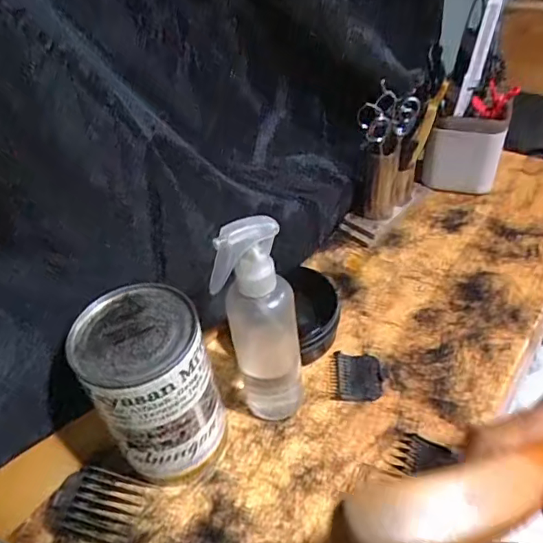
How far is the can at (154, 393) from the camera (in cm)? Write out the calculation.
Endpoints: (104, 294), (204, 463)
Physical span: about 14.7 cm
Span in pixels = sqrt((204 - 104)^2 + (463 - 294)^2) = 196 px
Focal length: about 520 px
Distance = focal length * physical span / span in pixels = 520 * 14.7 / 196 = 39.0 cm
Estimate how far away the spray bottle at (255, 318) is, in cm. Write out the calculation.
Endpoints: (236, 219), (280, 419)
Physical span: about 15.6 cm
Span in pixels = sqrt((280 - 236)^2 + (419 - 219)^2) = 205 px
Distance = focal length * physical span / span in pixels = 520 * 15.6 / 205 = 39.6 cm
